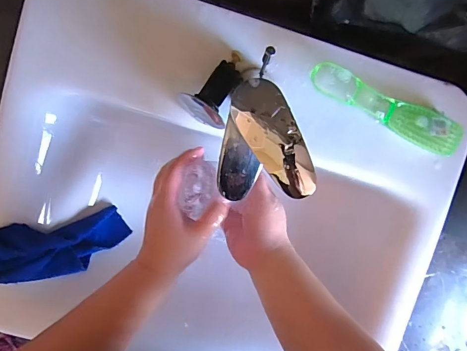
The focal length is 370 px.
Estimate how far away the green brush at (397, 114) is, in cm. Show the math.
Edges: (312, 70), (460, 144)
True size parallel to the image plane ≈ 18.3 cm
Size in pixels = sqrt((460 - 312)^2 + (144 - 70)^2) = 165 px
Depth = focal length * true size / size in pixels = 370 * 18.3 / 165 = 41.0 cm
